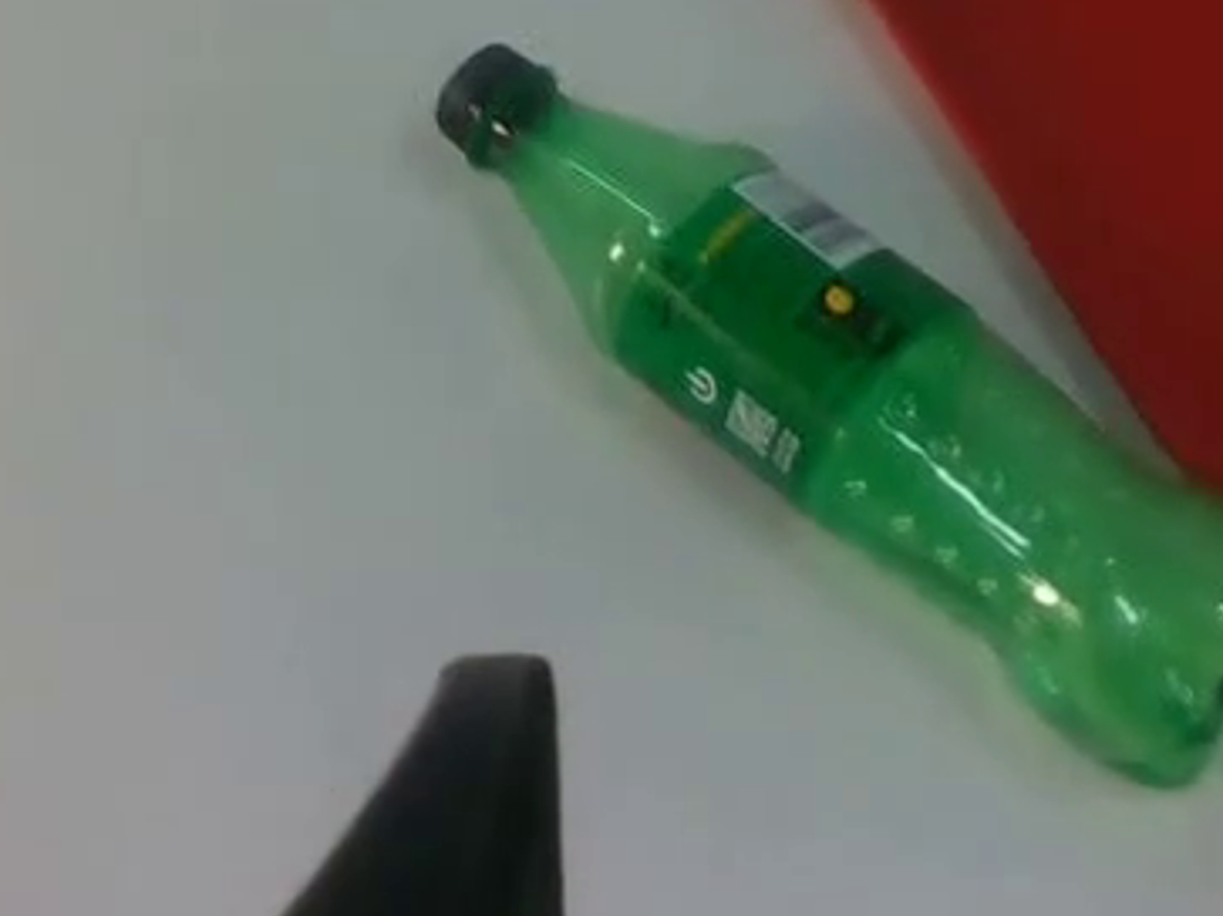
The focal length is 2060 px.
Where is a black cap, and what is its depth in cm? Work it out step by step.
Pixel: (500, 92)
Edge pixels: (450, 140), (529, 62)
Span in pixels = sqrt((529 - 450)^2 + (140 - 62)^2) = 111 px
Actual span: about 2.8 cm
Distance from the camera = focal length * actual span / span in pixels = 2060 * 2.8 / 111 = 52.0 cm
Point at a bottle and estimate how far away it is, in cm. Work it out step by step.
Pixel: (1133, 597)
Edge pixels: (782, 492), (936, 283)
Span in pixels = sqrt((936 - 782)^2 + (492 - 283)^2) = 260 px
Actual span: about 5.8 cm
Distance from the camera = focal length * actual span / span in pixels = 2060 * 5.8 / 260 = 46.0 cm
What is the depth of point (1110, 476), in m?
0.442
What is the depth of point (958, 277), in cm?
52.5
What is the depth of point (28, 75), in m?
0.564
